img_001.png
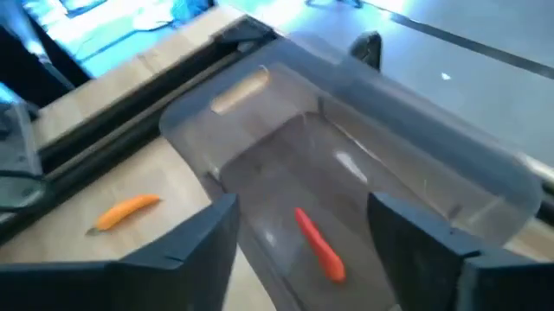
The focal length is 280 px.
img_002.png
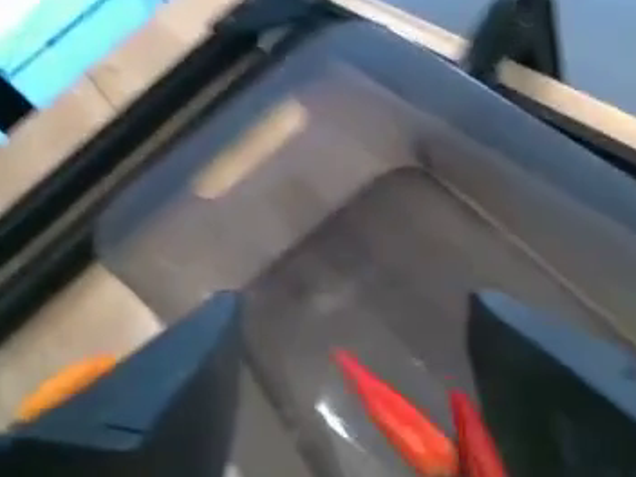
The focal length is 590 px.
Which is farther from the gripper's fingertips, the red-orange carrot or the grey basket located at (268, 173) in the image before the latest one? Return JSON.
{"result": "grey basket"}
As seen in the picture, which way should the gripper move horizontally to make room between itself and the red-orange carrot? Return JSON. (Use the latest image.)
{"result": "left"}
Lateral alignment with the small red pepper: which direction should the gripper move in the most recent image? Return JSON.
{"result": "right"}
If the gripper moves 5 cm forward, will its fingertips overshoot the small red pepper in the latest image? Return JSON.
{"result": false}
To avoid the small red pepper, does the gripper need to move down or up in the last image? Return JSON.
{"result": "up"}
